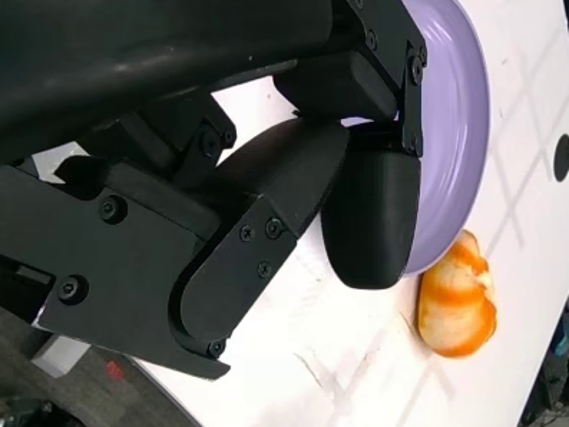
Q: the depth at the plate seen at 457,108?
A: 45.8 centimeters
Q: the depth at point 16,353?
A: 100.2 centimeters
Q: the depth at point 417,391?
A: 50.3 centimeters
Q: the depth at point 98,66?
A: 6.7 centimeters
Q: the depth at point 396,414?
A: 48.2 centimeters
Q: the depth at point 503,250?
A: 59.0 centimeters
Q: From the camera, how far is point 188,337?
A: 10.0 centimeters
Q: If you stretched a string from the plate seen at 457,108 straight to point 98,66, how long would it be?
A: 43.1 centimeters
